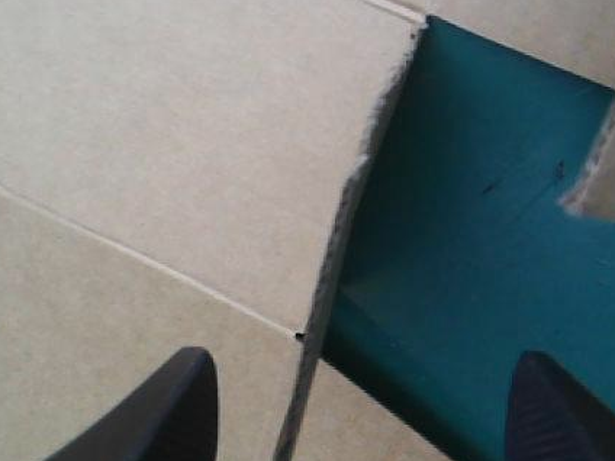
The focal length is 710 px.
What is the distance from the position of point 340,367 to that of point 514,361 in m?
0.055

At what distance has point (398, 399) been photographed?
8.79 inches

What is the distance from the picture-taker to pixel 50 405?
28.7cm

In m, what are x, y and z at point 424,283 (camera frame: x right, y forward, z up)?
(0.034, 0.204, -0.015)

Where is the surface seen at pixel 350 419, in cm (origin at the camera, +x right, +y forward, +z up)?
(1.4, 23.2, -6.1)

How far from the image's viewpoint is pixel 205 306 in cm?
23.9

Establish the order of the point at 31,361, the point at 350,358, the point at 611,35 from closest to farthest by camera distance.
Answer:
the point at 611,35 < the point at 350,358 < the point at 31,361

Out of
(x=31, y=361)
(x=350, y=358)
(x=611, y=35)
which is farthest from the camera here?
(x=31, y=361)

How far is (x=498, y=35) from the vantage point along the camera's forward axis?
0.560ft

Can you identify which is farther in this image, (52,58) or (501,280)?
(52,58)

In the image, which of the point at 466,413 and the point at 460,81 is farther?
the point at 466,413

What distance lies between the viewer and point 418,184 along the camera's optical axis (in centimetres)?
19.4

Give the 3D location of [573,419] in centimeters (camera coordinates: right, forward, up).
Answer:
(3.5, 9.3, -2.5)

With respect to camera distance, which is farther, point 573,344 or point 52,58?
point 52,58

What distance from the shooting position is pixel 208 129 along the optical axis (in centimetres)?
21.4

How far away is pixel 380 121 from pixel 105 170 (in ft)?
0.315

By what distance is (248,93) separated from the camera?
204 millimetres

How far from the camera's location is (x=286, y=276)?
0.221m

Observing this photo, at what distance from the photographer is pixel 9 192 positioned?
0.836ft

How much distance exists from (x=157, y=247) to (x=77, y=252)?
0.109ft

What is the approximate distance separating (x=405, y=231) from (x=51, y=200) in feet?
0.405

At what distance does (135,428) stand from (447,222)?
0.121 m

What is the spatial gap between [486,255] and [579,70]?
0.180 feet
